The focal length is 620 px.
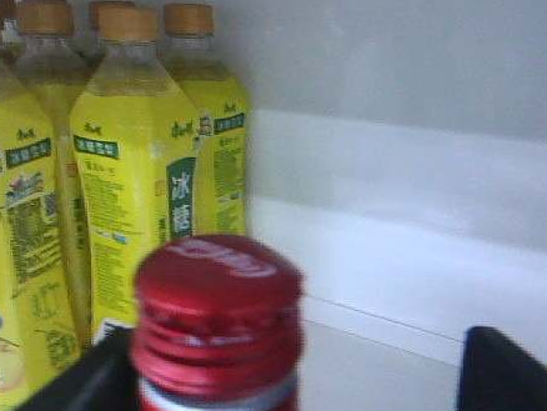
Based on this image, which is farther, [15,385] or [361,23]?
[361,23]

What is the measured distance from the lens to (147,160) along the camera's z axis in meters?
0.331

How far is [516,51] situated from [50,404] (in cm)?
32.2

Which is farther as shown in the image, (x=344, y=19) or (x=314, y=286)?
(x=314, y=286)

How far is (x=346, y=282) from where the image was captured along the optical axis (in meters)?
0.432

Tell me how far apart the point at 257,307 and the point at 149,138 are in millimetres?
250

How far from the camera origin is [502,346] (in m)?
0.103

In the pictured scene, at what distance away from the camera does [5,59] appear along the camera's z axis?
13.49 inches

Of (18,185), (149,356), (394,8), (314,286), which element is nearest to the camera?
(149,356)

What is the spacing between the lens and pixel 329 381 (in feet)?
1.350

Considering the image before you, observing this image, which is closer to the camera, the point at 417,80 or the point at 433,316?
the point at 417,80

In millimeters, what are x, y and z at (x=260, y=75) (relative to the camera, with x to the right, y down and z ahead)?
(-9, -89, 428)

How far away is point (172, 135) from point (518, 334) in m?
0.239

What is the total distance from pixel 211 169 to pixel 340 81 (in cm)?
10.0

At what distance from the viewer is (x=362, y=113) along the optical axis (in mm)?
396

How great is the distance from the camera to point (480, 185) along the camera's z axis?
0.368 m

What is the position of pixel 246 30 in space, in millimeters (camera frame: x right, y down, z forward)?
(-18, -119, 424)

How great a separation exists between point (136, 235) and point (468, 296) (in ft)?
0.680

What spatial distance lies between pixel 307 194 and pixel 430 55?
12.6 centimetres

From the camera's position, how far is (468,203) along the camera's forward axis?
374mm

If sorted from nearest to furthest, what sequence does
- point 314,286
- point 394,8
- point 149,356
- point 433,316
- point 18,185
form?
1. point 149,356
2. point 18,185
3. point 394,8
4. point 433,316
5. point 314,286

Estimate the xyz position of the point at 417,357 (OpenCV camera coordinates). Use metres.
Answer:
(0.098, 0.104, 0.415)

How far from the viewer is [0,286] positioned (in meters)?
0.320
